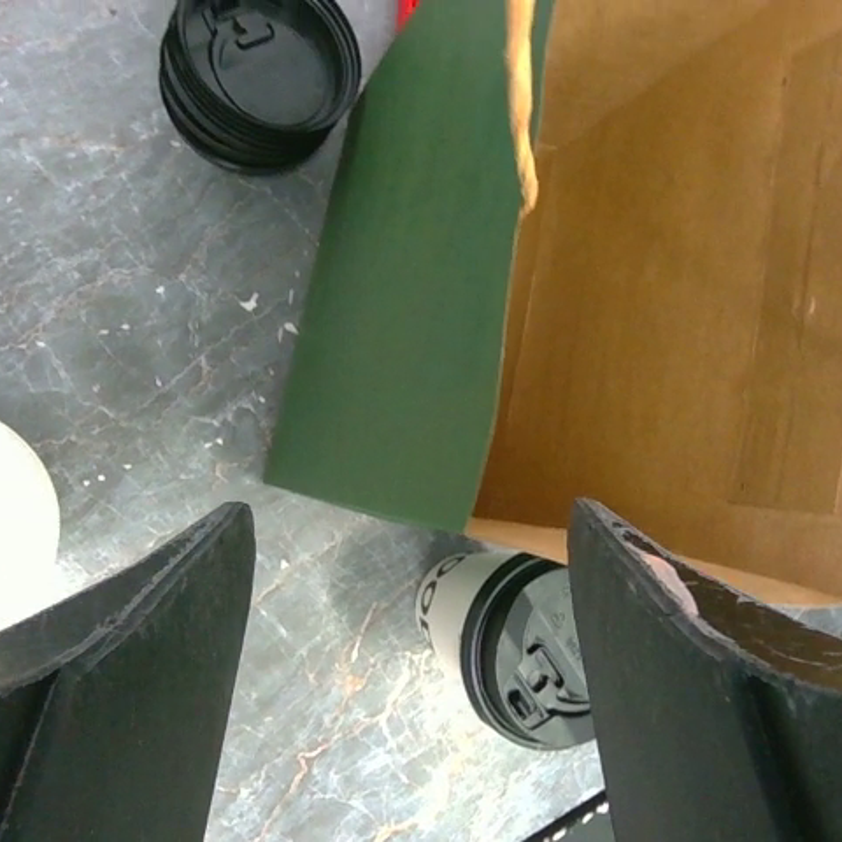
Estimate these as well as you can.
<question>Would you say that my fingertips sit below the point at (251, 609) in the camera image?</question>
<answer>no</answer>
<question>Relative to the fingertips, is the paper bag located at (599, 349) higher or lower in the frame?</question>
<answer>higher</answer>
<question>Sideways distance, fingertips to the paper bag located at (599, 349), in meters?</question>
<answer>right 0.081</answer>
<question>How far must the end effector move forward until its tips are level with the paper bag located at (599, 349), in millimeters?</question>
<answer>152</answer>
